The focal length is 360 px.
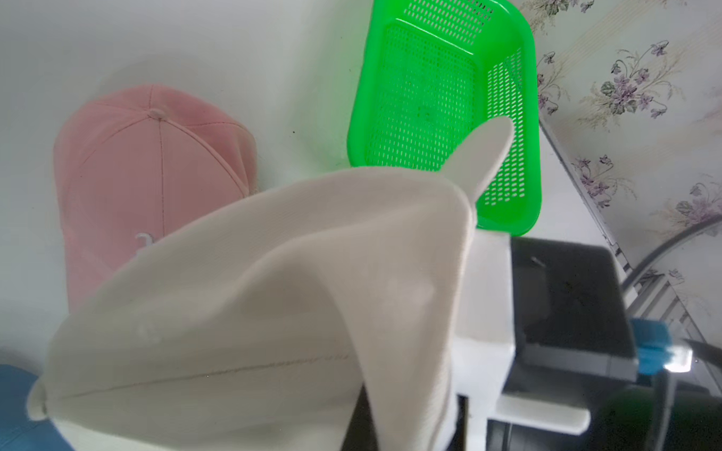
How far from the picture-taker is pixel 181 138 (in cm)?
32.4

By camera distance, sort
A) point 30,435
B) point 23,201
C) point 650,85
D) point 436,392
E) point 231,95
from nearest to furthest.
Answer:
point 436,392 < point 30,435 < point 23,201 < point 231,95 < point 650,85

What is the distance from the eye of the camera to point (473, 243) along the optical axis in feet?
0.292

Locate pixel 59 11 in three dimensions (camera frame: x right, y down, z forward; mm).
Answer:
(-337, -228, 417)

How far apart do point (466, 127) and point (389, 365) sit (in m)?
0.541

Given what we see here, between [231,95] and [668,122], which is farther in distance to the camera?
[668,122]

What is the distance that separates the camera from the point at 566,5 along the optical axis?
58.4 cm

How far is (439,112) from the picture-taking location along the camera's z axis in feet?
1.802

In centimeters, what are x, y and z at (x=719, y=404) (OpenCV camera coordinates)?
(12.8, 5.9, 12.2)

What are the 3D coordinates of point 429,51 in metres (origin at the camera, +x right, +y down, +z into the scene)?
(0.115, -0.275, 0.570)

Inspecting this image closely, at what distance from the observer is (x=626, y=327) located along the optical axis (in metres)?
0.075

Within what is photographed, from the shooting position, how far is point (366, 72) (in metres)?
0.408

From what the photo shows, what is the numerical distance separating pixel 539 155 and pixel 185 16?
496 mm

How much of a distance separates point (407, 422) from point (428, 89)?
21.56 inches

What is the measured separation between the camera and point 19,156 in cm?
37.8

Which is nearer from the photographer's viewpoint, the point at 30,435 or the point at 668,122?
the point at 30,435

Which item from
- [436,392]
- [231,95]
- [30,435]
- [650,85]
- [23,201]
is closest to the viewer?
[436,392]

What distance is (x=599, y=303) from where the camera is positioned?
0.255 feet

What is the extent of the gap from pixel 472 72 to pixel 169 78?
0.458 metres

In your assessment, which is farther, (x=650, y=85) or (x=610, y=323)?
(x=650, y=85)

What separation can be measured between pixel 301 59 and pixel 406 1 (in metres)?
0.196

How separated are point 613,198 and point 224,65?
0.712m

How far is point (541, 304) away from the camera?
0.079 metres
